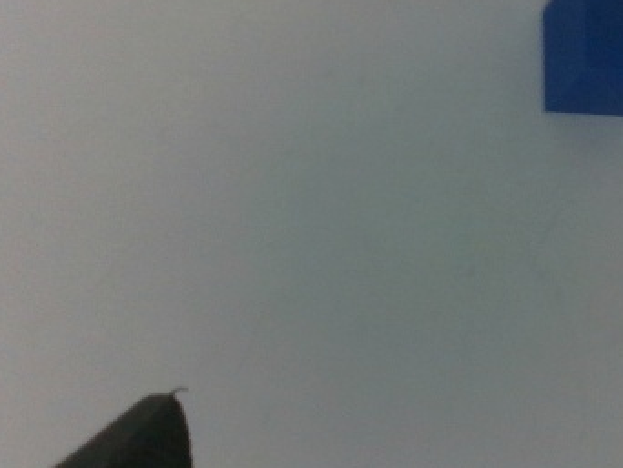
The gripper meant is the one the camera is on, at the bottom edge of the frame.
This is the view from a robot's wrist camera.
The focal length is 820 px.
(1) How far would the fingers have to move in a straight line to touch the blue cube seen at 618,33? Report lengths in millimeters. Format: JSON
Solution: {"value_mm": 256}
